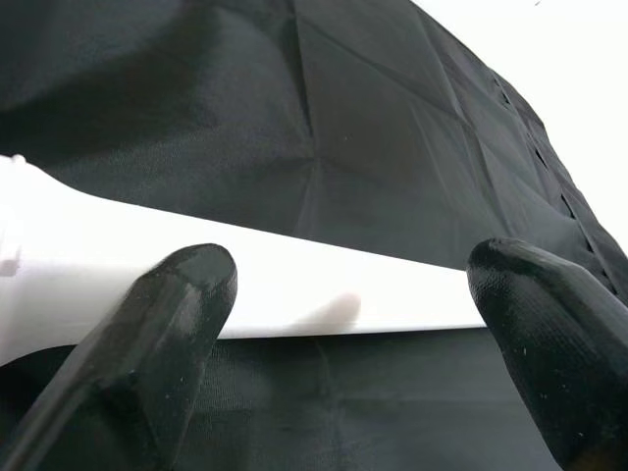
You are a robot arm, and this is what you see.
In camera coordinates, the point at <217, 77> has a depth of 0.18 metres.
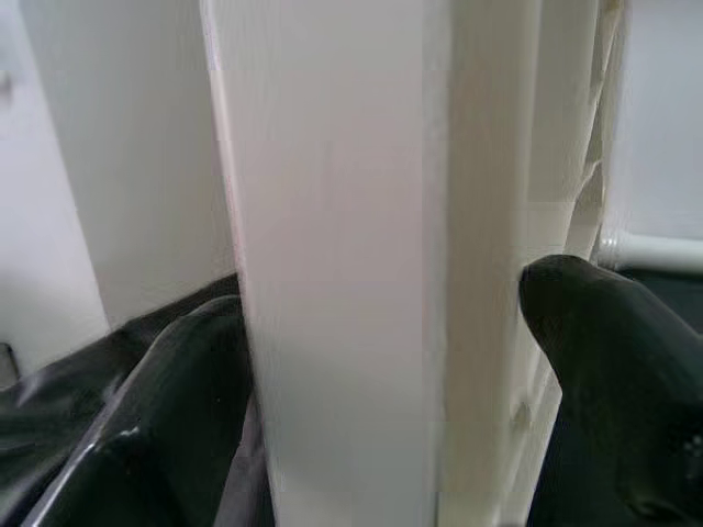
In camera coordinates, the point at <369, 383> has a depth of 0.07 metres.
